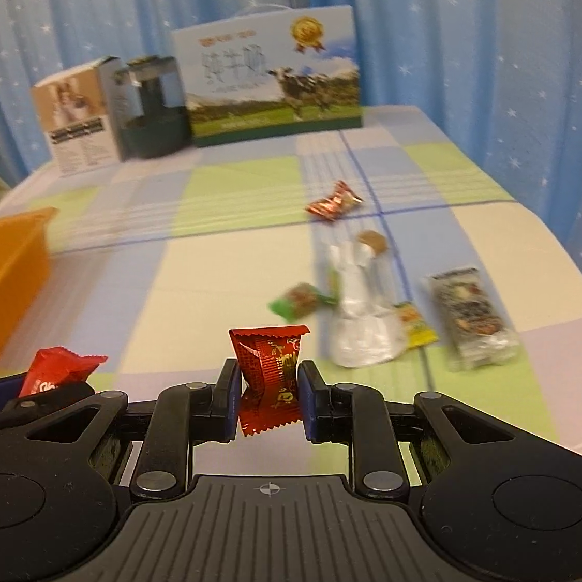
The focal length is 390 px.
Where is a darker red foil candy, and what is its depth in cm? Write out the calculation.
Location: (270, 385)
Edges: (268, 327), (280, 425)
Span in the image = √((280 − 268)² + (425 − 327)²) = 99 px
Physical span ≈ 3.7 cm
Distance = focal length × physical span ÷ span in the image = 390 × 3.7 ÷ 99 = 14.6 cm
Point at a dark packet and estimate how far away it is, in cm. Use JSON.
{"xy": [472, 317], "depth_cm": 23.3}
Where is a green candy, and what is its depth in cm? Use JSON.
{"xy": [296, 302], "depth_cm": 28.6}
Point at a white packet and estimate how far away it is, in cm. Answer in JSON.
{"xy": [361, 317], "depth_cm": 26.1}
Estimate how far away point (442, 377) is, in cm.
22.7
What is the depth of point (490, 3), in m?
0.504
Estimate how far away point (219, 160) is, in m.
0.546
